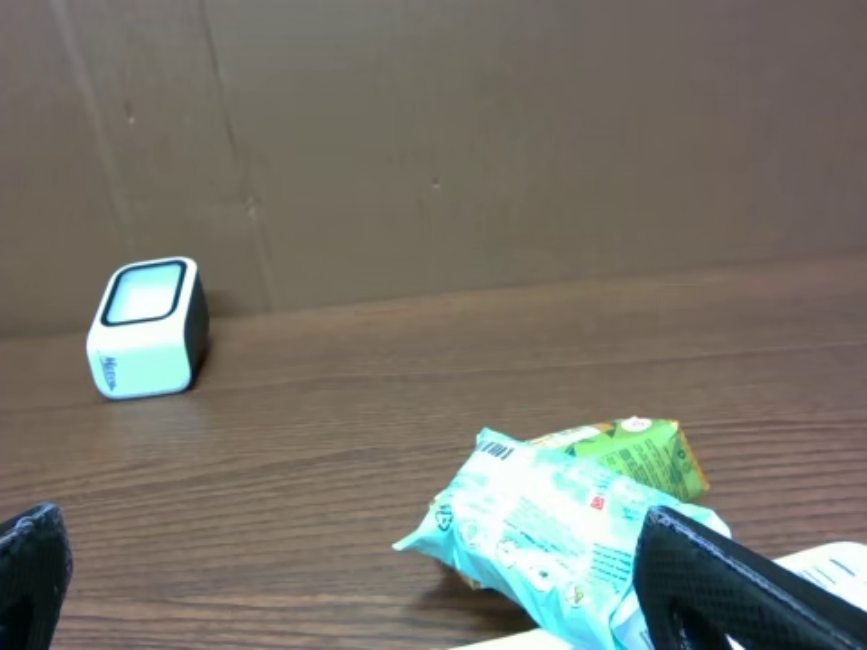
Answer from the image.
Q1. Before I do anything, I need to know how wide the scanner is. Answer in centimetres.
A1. 11.0

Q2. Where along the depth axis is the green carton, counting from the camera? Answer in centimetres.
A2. 29.0

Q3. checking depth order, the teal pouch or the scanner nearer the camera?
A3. teal pouch

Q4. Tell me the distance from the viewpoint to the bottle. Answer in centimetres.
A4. 22.1

